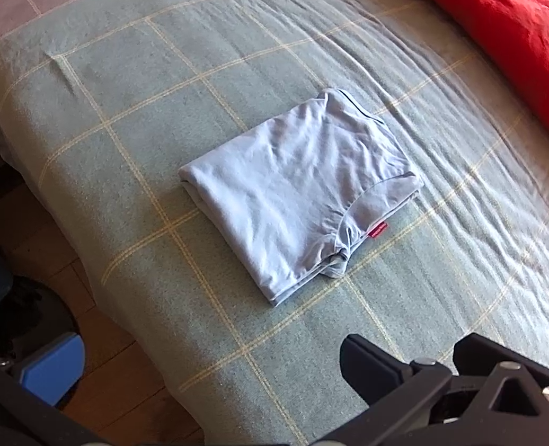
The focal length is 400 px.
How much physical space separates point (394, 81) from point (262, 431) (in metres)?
0.547

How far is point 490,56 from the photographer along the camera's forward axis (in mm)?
704

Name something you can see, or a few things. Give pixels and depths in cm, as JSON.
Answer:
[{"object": "folded blue garment", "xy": [302, 194], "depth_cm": 46.7}, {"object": "bed", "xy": [122, 62], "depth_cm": 50.3}]

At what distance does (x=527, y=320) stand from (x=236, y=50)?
0.595m

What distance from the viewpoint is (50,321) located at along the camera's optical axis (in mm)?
789

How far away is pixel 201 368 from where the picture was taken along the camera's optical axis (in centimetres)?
39.2

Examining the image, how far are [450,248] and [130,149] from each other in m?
0.438

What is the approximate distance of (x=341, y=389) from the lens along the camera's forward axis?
40.7 cm

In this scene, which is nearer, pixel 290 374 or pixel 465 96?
pixel 290 374

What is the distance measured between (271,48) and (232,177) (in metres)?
0.258

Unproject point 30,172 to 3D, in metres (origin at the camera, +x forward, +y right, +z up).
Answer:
(0.462, -0.328, 0.073)

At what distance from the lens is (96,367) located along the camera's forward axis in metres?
0.842

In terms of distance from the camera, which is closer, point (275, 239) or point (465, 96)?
point (275, 239)

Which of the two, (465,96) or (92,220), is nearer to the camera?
(92,220)

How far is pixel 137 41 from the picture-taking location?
523 millimetres

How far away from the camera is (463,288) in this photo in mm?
491

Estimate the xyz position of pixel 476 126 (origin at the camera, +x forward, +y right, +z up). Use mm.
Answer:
(619, 361, 171)

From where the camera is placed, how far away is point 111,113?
1.540 ft
